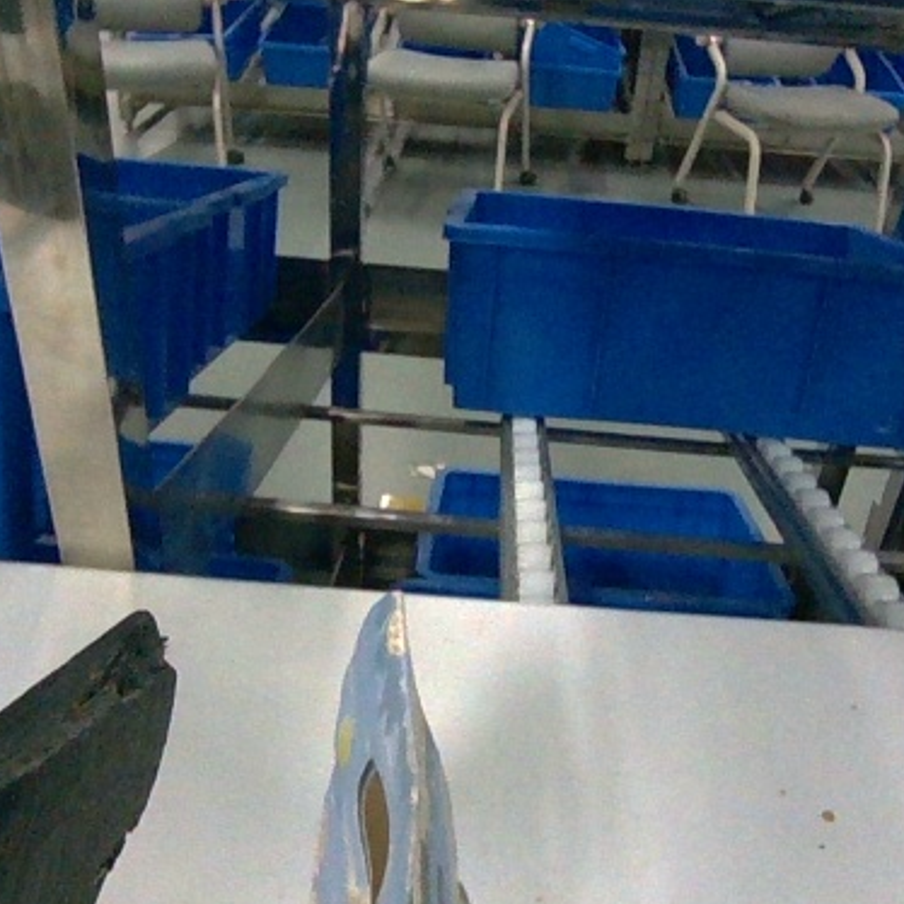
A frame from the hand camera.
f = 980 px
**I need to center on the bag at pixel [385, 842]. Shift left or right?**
left

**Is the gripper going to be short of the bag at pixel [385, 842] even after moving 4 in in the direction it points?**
No.

